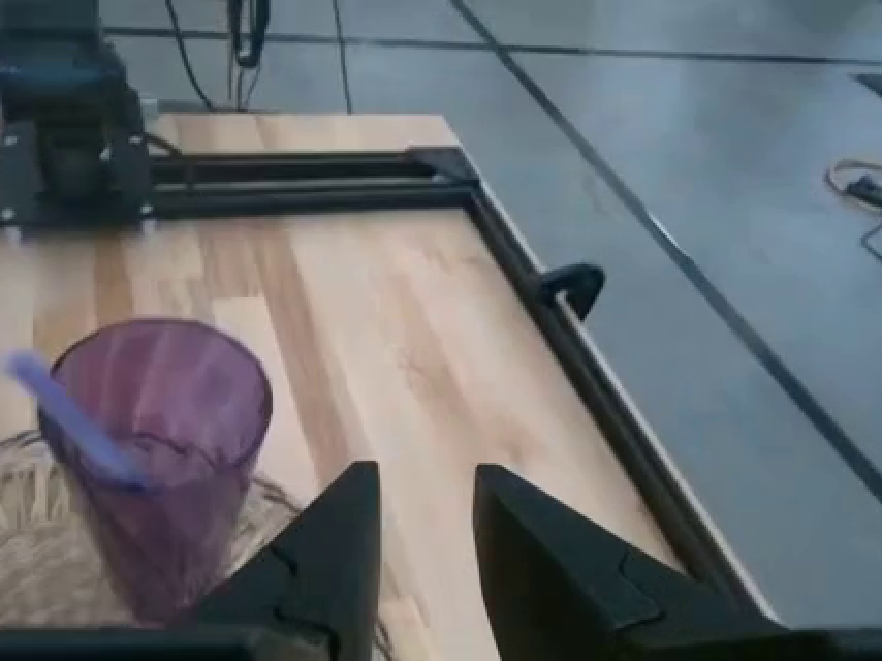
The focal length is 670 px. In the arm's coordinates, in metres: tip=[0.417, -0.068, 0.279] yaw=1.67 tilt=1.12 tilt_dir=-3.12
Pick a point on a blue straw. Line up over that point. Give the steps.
Blue straw: at (69, 420)
Going straight down, the gripper lands: below the picture
Gap right in the picture ≈ -0.101 m
Gap up in the picture ≈ 0.092 m
Picture right, in the arm's axes = (cos(yaw), sin(yaw)) = (cos(1.67), sin(1.67)) = (-0.099, 0.995)
Picture up, in the arm's axes = (-sin(yaw), cos(yaw)) = (-0.995, -0.099)
Move = gap right · picture right + gap up · picture up = -0.101 · (-0.099, 0.995) + 0.092 · (-0.995, -0.099) = (-0.082, -0.110) m
Goal = tip + move = (0.417, -0.068) + (-0.082, -0.110) = (0.335, -0.178) m
Distance to move = √((-0.082)² + (-0.110)²) = 0.137 m
Already lined up (within 0.02 m)? 0.137 ≥ 0.02, so no
